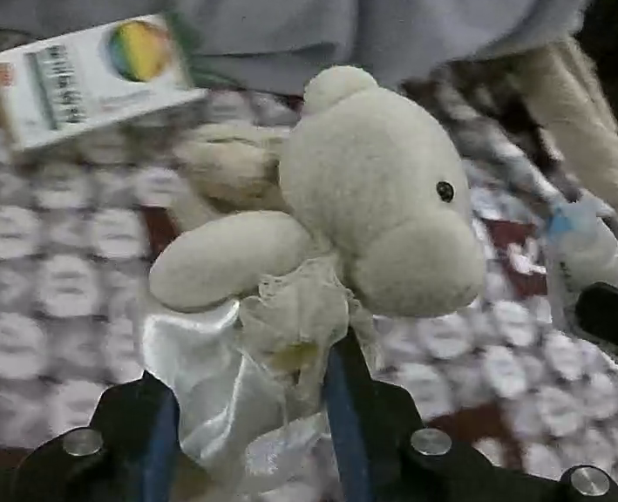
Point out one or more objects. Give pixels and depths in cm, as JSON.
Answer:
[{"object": "cream teddy bear", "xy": [367, 204], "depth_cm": 10.9}]

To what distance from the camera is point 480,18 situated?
0.297 metres

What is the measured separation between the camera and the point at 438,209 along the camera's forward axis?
10.8 centimetres

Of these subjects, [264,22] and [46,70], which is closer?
[46,70]

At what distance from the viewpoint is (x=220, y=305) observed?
0.356 ft

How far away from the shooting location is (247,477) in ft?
0.365

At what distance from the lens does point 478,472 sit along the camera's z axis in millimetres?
72

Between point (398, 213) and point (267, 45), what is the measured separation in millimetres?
214

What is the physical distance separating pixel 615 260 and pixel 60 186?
0.237 metres

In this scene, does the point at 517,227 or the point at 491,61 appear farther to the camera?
the point at 491,61

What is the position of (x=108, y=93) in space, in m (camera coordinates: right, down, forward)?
(-0.093, -0.073, 0.230)

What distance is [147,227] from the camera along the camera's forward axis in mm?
234

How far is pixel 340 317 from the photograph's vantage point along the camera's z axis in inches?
4.29

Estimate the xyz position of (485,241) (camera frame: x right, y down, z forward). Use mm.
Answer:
(103, -4, 303)

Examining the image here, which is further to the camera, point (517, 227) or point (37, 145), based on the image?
point (517, 227)

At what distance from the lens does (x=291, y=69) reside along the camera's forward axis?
30.2 centimetres

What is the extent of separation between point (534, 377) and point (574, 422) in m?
0.034

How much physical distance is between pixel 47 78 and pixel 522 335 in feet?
0.881
